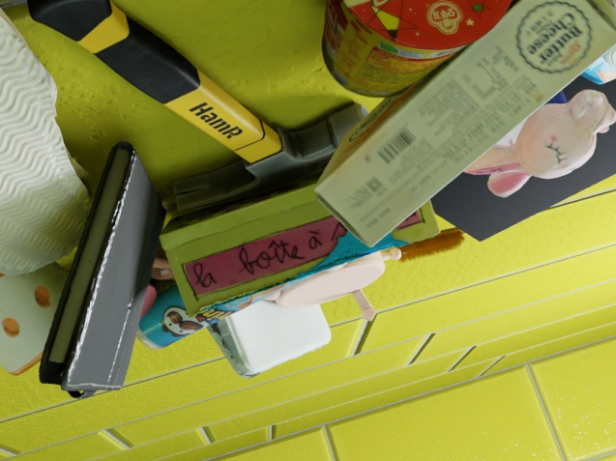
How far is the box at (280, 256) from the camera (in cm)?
75.8
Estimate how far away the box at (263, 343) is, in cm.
103.3
